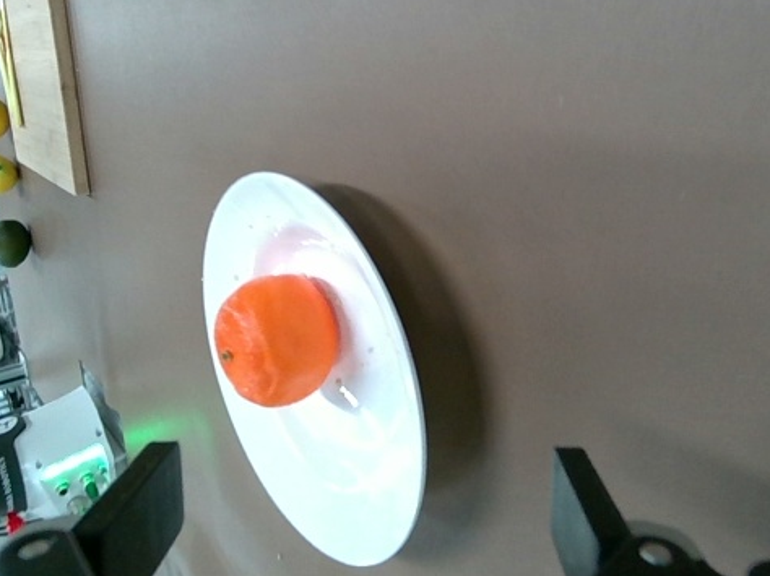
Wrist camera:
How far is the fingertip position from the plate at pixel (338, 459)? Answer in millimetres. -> 233 millimetres from the fingertips.
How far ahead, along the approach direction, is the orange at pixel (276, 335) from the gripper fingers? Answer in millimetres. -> About 171 millimetres, forward only.
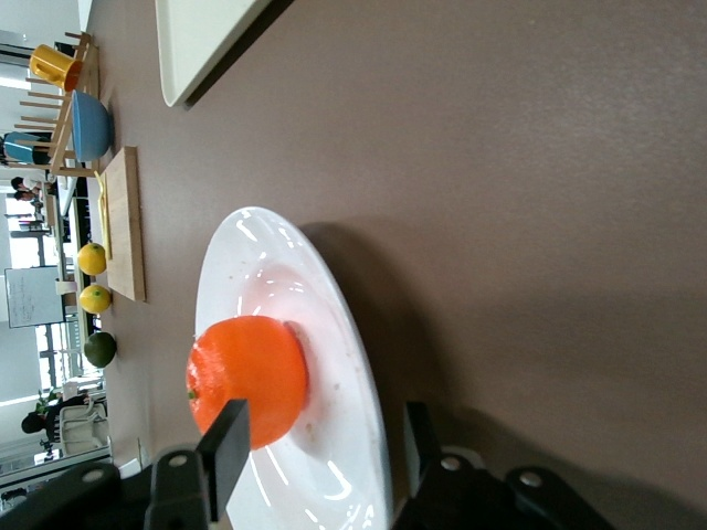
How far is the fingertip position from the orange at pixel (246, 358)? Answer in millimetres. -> 75 millimetres from the fingertips.
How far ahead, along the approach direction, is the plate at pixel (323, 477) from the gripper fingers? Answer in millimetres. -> About 66 millimetres, forward only.
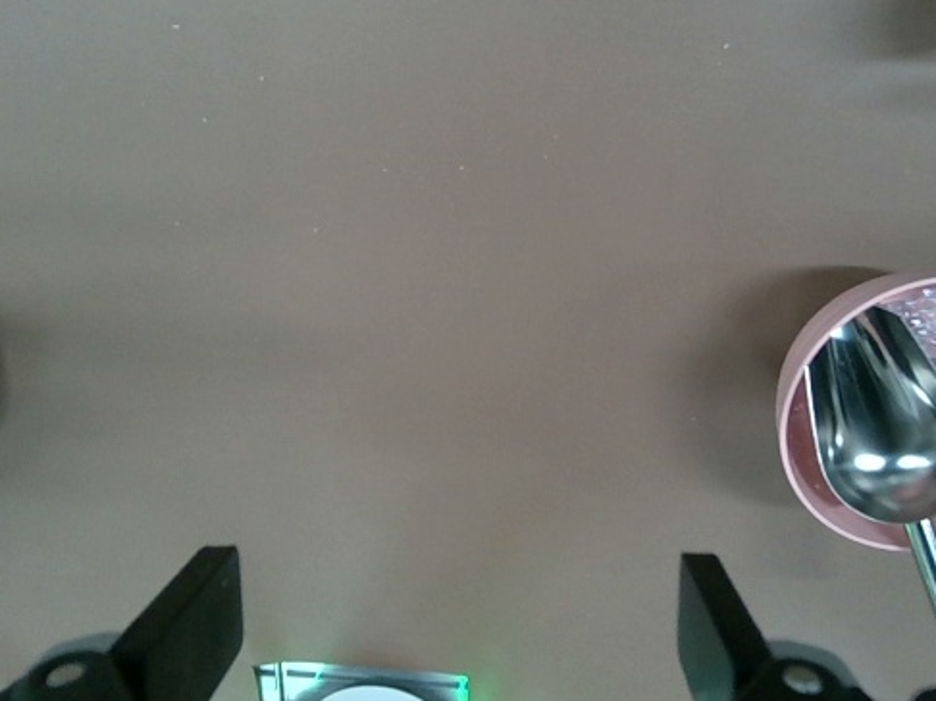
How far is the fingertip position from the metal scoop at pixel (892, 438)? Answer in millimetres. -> 429 millimetres from the fingertips.
